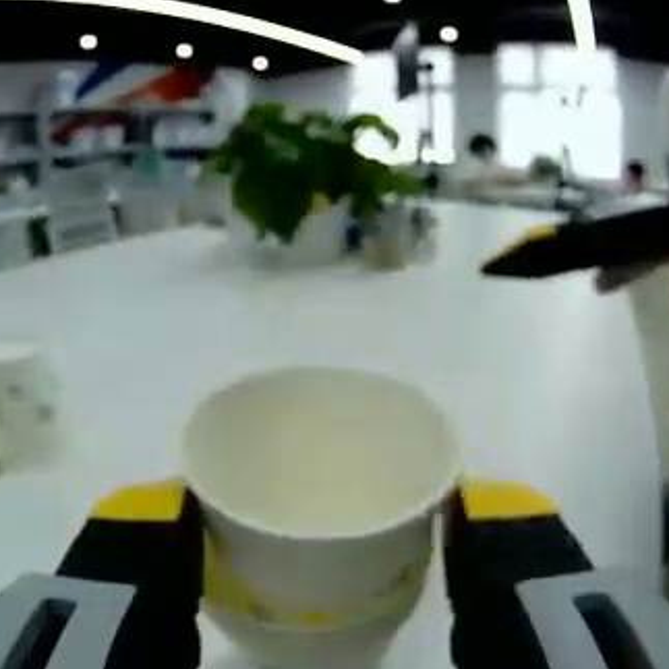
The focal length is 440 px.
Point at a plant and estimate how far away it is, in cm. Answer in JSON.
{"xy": [291, 166], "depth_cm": 68.5}
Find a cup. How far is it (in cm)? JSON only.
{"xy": [295, 566], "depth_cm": 8.1}
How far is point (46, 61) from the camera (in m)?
4.093
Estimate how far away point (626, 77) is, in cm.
374.9
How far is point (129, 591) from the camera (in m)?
0.060
